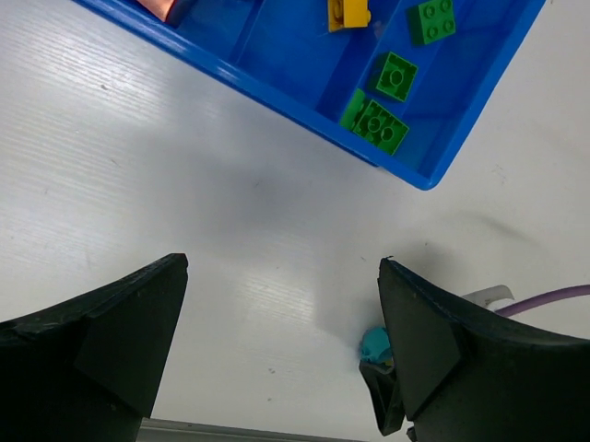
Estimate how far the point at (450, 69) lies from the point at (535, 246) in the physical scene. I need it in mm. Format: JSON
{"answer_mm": 280}
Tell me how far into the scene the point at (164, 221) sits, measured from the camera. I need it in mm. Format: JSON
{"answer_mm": 314}
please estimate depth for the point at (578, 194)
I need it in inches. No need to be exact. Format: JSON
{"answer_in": 18}
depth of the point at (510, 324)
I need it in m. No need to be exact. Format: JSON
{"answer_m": 0.08}
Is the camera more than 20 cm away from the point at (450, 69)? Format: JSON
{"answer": true}
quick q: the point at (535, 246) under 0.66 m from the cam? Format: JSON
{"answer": true}
